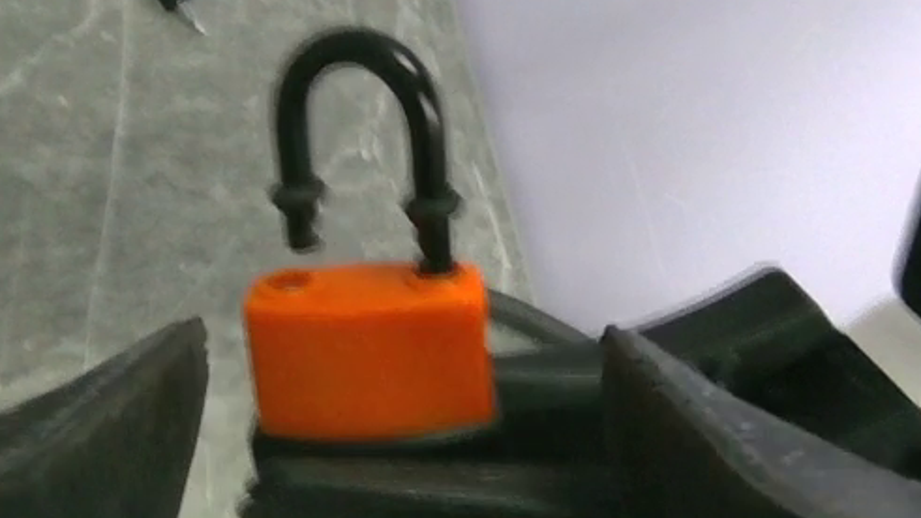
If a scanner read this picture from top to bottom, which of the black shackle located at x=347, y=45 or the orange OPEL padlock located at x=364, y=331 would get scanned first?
the black shackle
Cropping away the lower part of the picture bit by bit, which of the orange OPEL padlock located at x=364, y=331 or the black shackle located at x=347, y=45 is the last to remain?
the black shackle
